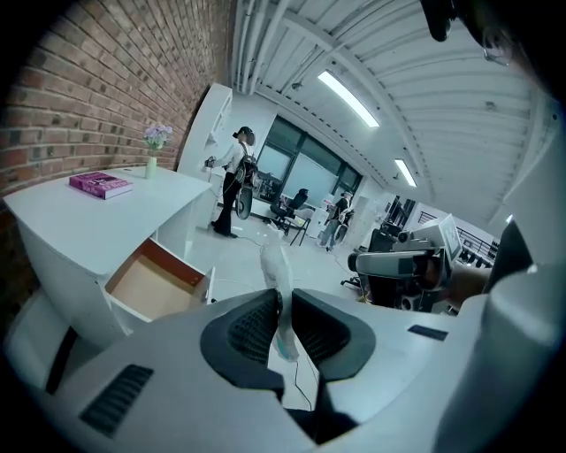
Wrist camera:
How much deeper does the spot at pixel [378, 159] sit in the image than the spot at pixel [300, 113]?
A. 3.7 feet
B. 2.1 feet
B. 2.1 feet
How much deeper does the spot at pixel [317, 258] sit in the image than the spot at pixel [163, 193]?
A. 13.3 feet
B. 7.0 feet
B. 7.0 feet
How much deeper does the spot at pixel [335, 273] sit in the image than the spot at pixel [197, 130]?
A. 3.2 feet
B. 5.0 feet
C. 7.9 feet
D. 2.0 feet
A. 3.2 feet
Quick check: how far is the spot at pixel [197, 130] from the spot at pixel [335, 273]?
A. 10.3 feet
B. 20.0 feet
A. 10.3 feet
